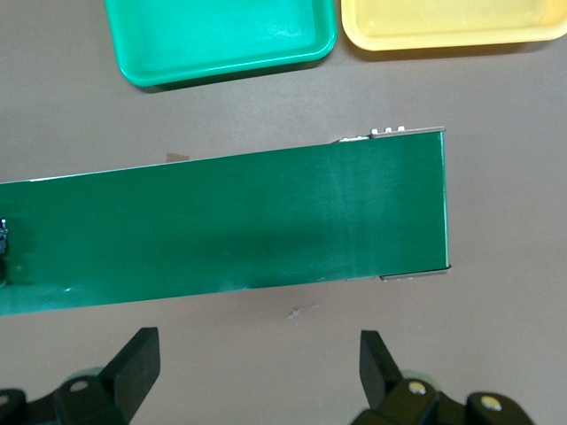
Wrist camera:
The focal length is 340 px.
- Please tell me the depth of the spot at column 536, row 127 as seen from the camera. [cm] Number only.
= 41.9
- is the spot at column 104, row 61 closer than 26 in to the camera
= Yes.
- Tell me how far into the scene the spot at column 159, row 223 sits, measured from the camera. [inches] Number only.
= 14.6
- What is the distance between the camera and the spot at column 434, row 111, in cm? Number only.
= 41.8
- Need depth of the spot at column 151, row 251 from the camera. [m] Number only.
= 0.376
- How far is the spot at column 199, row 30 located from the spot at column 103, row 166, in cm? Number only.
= 20.6
